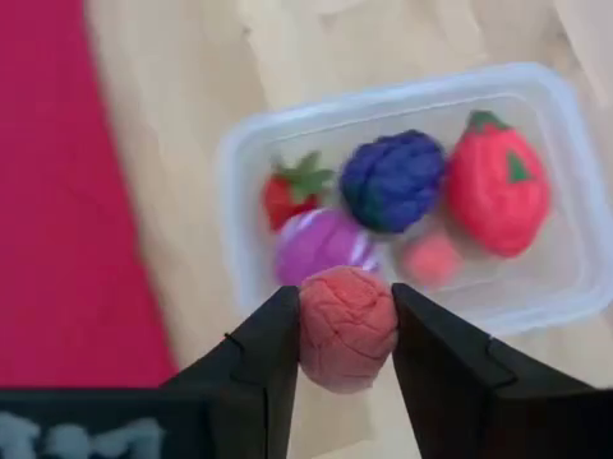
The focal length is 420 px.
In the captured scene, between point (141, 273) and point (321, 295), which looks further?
point (141, 273)

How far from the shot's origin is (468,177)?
0.200m

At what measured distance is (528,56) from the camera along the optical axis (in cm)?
25.2

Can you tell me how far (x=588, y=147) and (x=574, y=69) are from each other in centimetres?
9.0

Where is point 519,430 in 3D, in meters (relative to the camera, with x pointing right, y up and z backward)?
(0.026, -0.025, -0.051)

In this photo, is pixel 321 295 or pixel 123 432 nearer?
pixel 123 432

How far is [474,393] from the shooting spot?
0.200 ft

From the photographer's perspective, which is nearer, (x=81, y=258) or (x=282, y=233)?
(x=282, y=233)

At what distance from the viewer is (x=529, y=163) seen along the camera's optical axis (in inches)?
7.54

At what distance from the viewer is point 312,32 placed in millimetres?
260

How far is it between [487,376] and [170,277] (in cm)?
20.9

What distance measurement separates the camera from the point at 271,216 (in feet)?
0.717

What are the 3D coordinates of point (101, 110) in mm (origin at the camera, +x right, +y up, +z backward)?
(-126, 73, -251)

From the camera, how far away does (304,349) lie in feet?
0.315

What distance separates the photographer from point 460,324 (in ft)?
0.259

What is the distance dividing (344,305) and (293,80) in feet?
0.643

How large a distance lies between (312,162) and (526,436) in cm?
17.7

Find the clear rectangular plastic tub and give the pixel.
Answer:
[576, 274]
